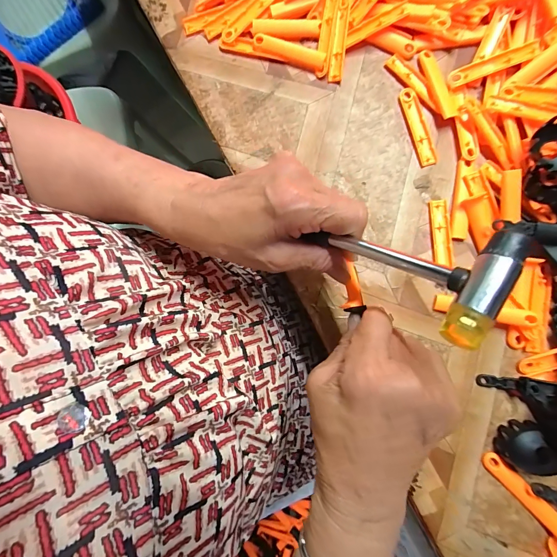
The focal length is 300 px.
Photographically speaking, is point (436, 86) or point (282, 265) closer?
point (282, 265)

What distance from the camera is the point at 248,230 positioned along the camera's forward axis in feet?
0.628

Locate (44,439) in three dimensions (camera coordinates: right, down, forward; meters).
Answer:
(-0.102, 0.070, 0.133)

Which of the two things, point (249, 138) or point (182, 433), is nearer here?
point (182, 433)

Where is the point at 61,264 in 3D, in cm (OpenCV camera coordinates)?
(-12.5, -0.8, 17.6)

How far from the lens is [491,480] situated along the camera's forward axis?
0.824 ft

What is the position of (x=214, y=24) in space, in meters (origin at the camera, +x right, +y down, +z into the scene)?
(-0.067, -0.266, 0.319)

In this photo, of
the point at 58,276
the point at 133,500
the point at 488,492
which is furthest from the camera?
the point at 488,492

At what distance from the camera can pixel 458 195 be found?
0.890 feet

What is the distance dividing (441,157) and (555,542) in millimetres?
331

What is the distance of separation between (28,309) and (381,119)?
315 millimetres

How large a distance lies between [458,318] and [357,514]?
0.131 m

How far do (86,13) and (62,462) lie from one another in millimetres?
956

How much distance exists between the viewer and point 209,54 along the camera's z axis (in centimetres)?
32.3

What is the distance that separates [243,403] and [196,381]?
0.046m

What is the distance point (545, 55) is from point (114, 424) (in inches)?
16.71

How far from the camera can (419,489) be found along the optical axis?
25.7 centimetres

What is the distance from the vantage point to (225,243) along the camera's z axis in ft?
0.653

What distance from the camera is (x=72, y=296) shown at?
17.3 cm

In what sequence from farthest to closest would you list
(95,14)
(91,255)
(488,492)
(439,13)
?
(95,14)
(439,13)
(488,492)
(91,255)

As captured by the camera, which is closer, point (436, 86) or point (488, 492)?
point (488, 492)

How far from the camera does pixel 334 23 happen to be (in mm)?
293

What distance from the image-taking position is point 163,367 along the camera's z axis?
0.195 meters
